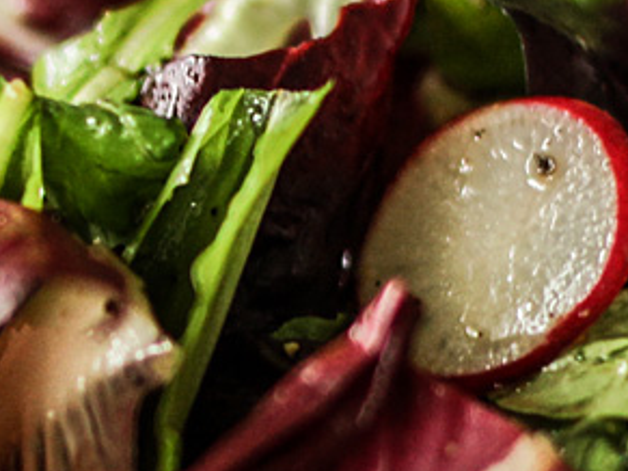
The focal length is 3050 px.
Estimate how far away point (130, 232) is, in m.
0.279
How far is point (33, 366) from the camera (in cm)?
26.1
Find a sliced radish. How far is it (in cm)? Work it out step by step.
Location: (508, 234)
Edges: (411, 357), (607, 113)
Size in the image = sqrt((607 - 411)**2 + (357 - 113)**2) = 313 px
Physical size ~ 2.9 cm
Depth = focal length * physical size / size in the image = 3050 * 2.9 / 313 = 28.3 cm
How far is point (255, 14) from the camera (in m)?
0.303
